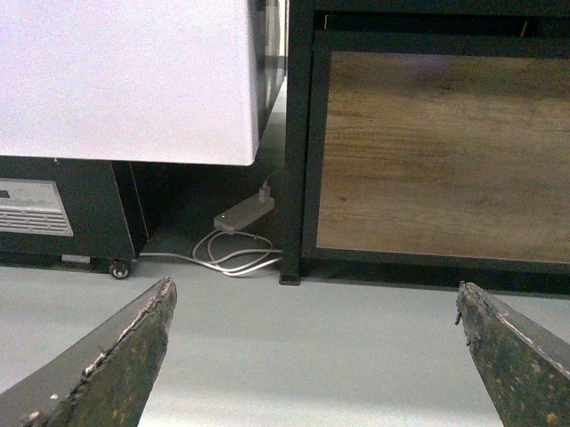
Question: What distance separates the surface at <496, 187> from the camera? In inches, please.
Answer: approximately 26.8 inches

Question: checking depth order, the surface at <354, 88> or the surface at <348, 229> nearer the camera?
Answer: the surface at <354, 88>

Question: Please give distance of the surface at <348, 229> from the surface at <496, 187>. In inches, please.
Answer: approximately 11.7 inches

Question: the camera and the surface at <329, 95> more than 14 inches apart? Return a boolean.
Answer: true

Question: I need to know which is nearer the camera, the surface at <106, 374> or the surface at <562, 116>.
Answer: the surface at <106, 374>

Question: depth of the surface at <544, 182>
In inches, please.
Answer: approximately 26.3 inches

